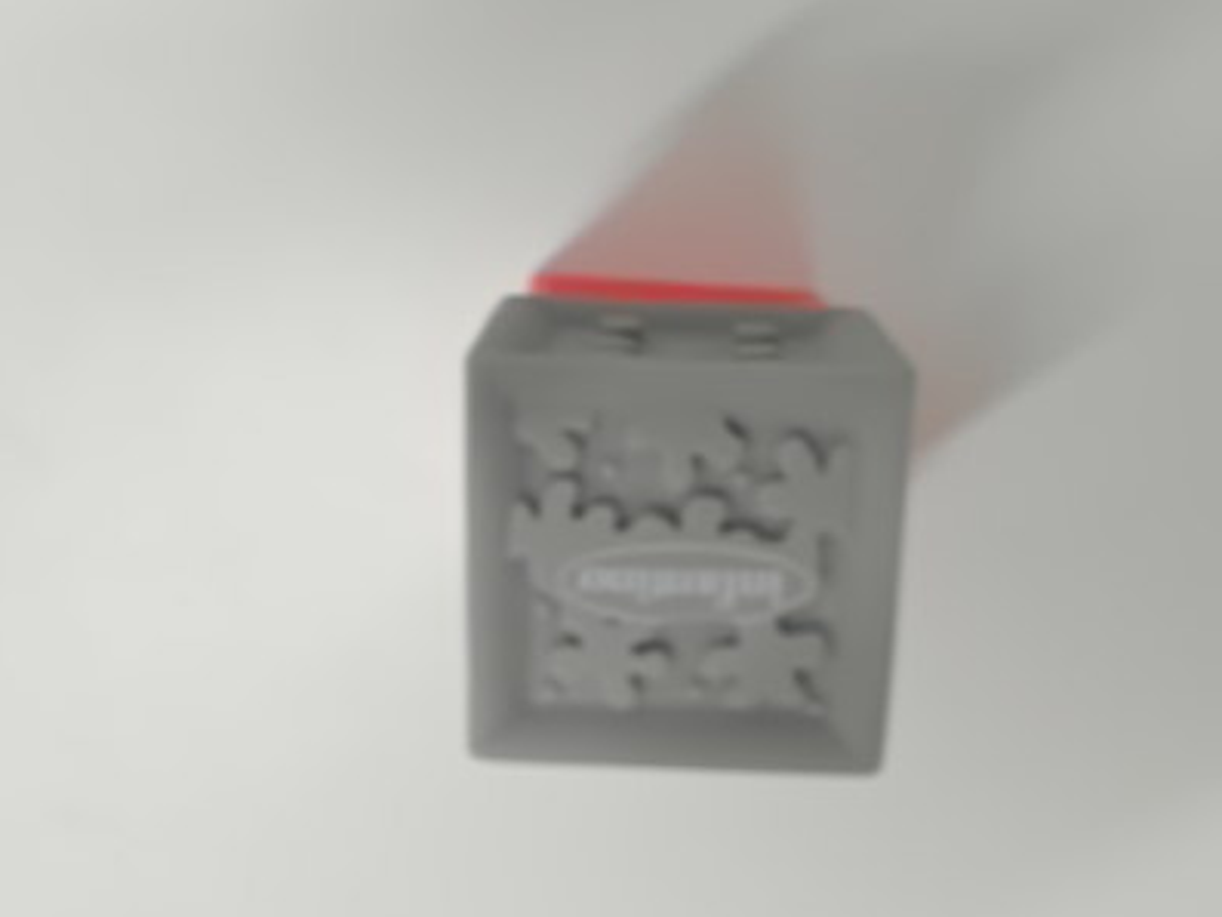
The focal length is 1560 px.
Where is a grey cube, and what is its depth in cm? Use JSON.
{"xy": [687, 472], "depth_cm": 19.5}
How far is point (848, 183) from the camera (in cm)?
28.5
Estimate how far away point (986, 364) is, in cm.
29.5
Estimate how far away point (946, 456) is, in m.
0.30
